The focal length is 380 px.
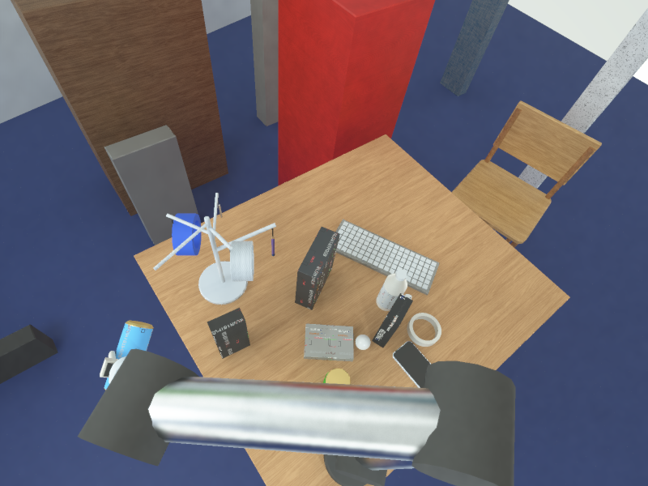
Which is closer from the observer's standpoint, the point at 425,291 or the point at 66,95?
the point at 425,291

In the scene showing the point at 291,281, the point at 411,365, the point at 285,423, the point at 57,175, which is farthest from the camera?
the point at 57,175

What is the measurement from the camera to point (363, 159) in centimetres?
151.5

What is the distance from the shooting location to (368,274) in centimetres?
123.0

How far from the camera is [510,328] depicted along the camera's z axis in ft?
3.860

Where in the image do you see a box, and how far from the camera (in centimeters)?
(230, 332), 92.3 centimeters

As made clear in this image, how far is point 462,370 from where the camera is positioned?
1.413 feet

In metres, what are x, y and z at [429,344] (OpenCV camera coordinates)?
(0.306, 0.294, 1.102)

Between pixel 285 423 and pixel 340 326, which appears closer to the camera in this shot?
pixel 285 423

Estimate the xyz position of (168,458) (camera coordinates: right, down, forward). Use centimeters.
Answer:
(-67.3, 92.8, 164.4)

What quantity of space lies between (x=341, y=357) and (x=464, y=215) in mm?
726

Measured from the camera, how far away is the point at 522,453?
5.889 ft

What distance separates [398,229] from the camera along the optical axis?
134.2 cm

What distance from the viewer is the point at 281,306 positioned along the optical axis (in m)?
1.140

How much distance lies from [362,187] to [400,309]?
23.42 inches

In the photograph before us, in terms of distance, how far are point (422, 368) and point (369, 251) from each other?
39.7 cm

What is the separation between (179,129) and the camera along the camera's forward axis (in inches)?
81.17

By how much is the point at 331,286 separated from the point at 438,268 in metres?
0.370
